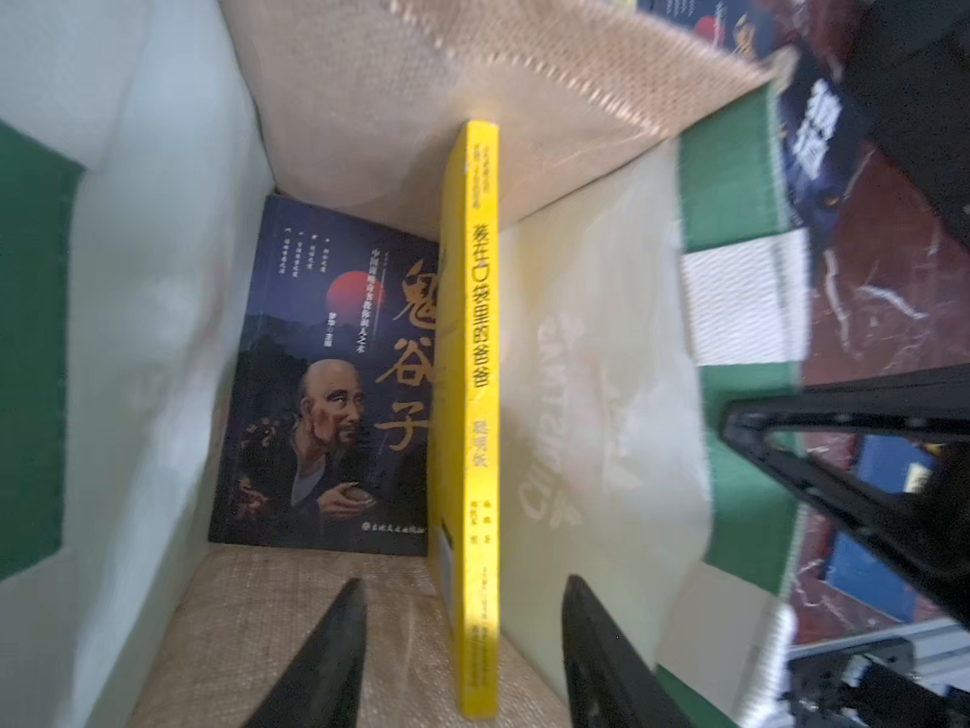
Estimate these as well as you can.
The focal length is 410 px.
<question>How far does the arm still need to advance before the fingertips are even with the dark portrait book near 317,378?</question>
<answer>6.6in.</answer>
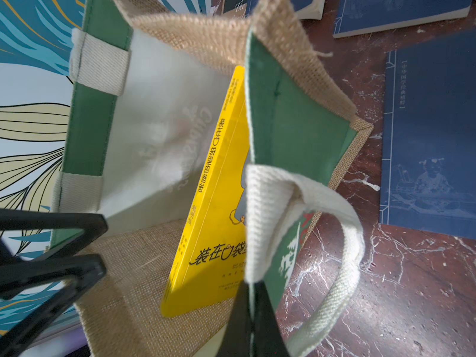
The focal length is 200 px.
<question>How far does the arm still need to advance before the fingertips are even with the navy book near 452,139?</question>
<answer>5.1in.</answer>
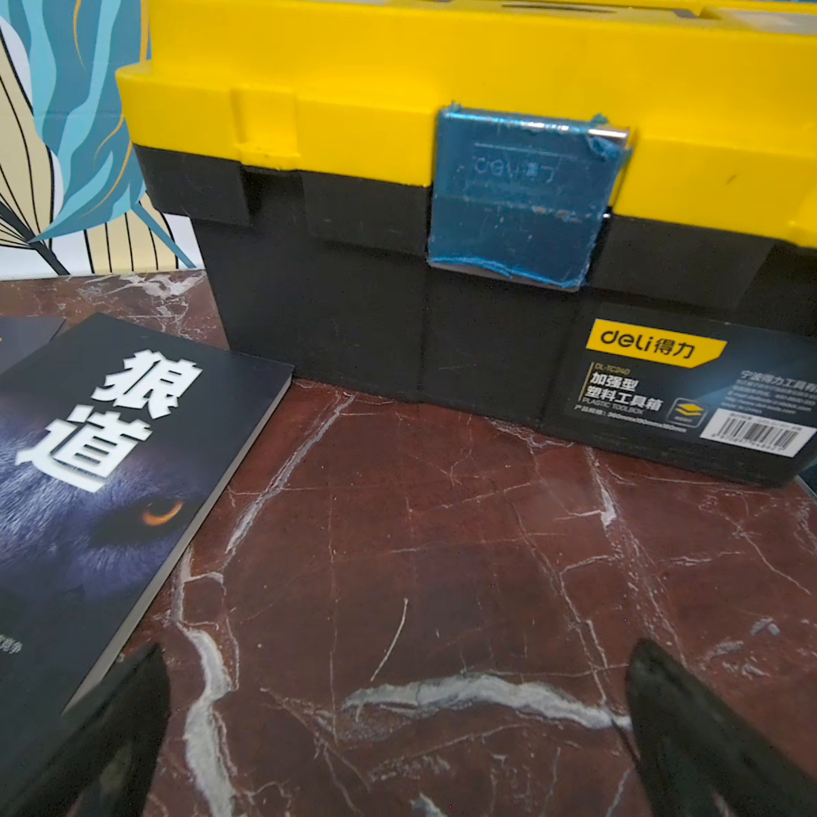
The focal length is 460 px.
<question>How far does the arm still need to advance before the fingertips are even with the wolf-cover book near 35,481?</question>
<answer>4.5in.</answer>
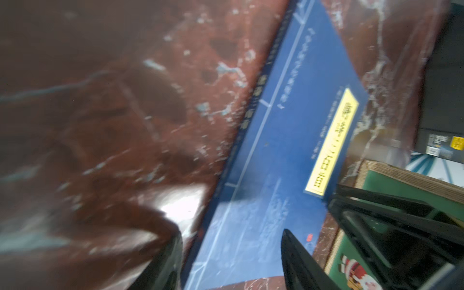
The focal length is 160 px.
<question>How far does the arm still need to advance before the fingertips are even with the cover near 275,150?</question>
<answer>1.4in.</answer>
